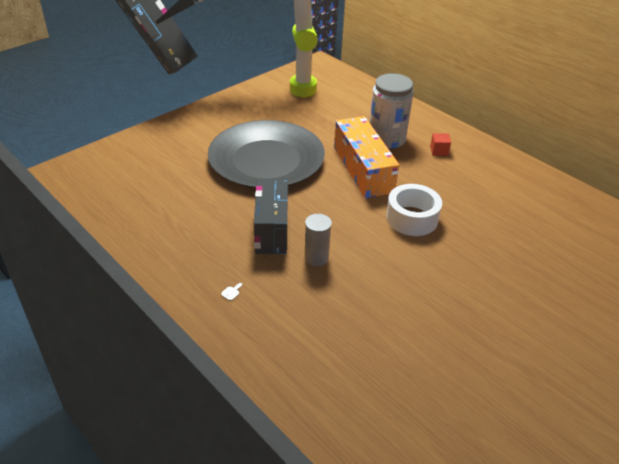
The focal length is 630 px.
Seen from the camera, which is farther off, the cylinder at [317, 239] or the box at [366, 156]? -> the box
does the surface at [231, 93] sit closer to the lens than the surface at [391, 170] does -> no
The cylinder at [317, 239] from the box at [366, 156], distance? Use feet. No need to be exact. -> 1 foot
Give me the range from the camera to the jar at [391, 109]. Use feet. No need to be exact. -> 5 feet
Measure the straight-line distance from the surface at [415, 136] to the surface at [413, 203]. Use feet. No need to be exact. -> 1 foot
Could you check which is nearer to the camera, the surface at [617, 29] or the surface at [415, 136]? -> the surface at [617, 29]
